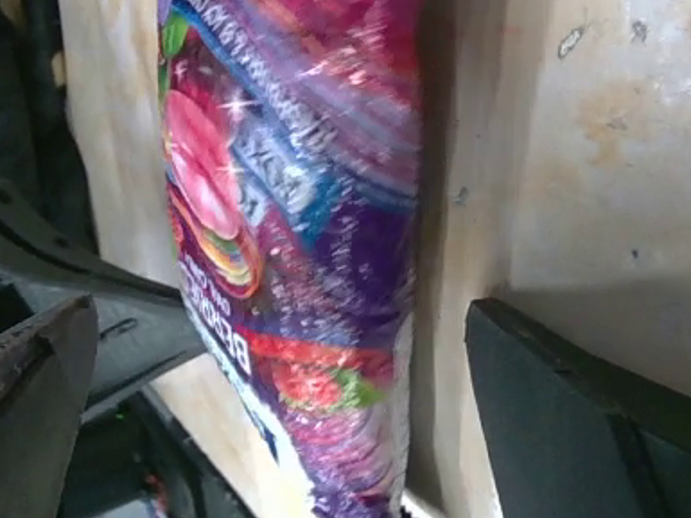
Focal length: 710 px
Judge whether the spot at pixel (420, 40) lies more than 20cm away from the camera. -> no
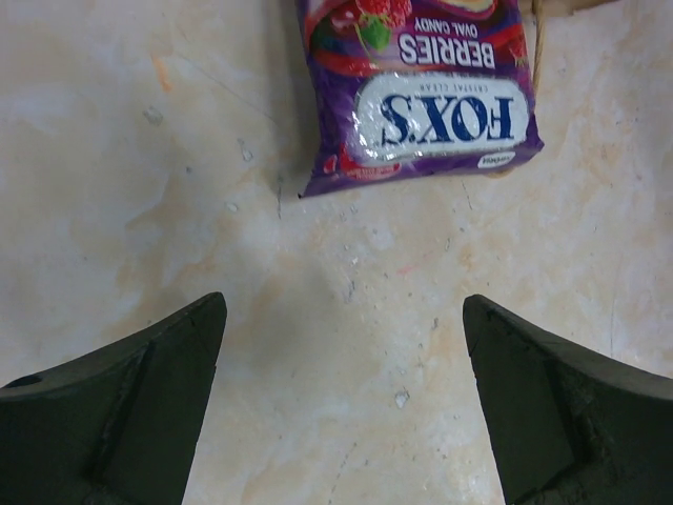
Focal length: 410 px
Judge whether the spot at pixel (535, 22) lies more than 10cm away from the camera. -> yes
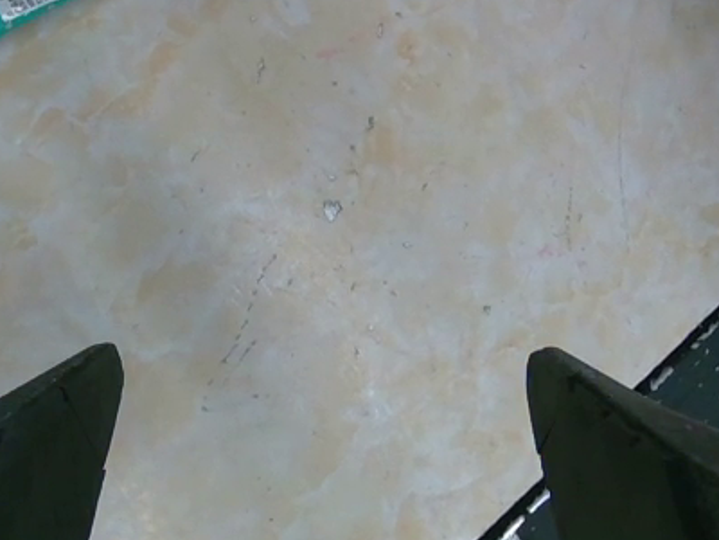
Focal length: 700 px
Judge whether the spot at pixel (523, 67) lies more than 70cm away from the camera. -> no
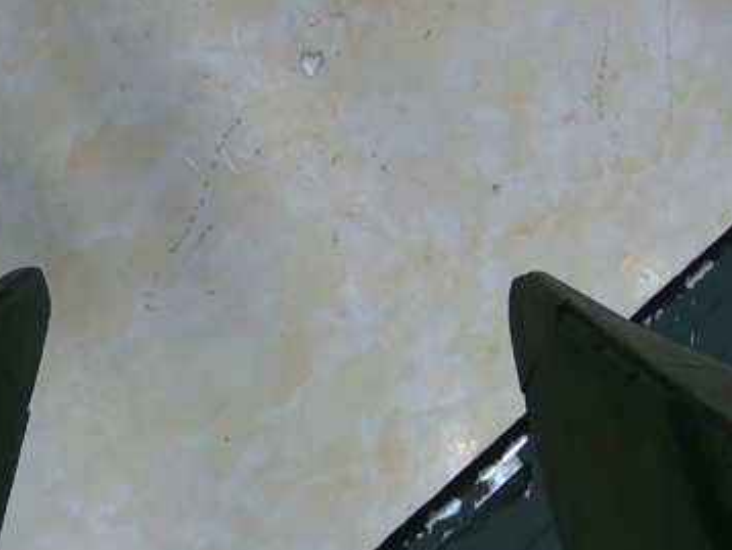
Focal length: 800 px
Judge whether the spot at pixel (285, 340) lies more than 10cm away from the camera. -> yes
